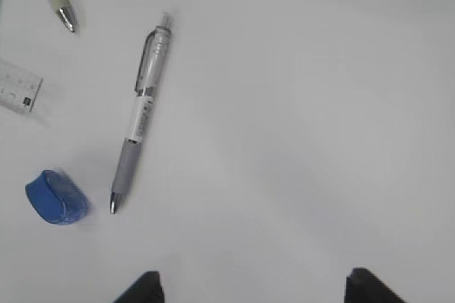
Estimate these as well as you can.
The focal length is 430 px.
What's the distance from the claw tips to the pen at 156,43? [cm] Just the number.
=> 23.9
